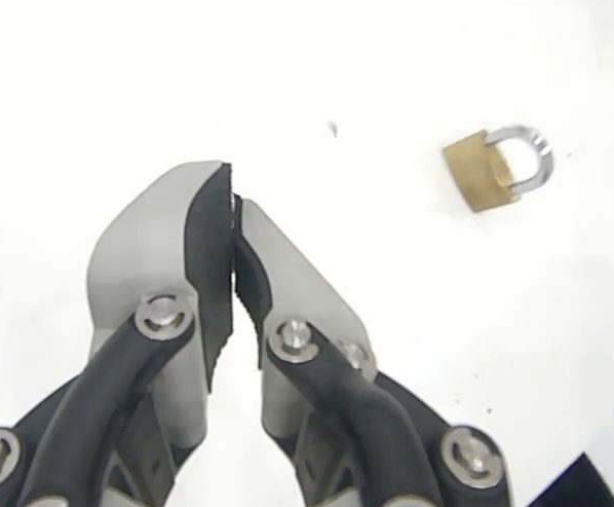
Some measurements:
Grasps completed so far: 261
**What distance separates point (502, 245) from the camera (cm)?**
32.2 cm.

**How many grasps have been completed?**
261 grasps

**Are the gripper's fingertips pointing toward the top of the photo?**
Yes, the fingertips point toward the top.

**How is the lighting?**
Very bright, with a washed-out background.

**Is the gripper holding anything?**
No, nothing.

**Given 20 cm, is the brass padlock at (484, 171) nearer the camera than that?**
No.

